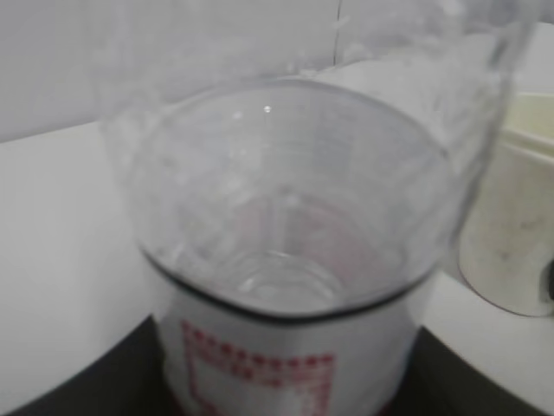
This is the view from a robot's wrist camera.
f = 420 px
Kindly provide the distance between point (3, 191) and point (157, 30). (Unit: inches) Round it.
7 inches
What's the distance from my viewpoint to point (90, 140) (inches)? Round it.
13 inches
what's the real distance point (67, 241) to point (90, 140)
(Unit: inches) Round it.
5 inches
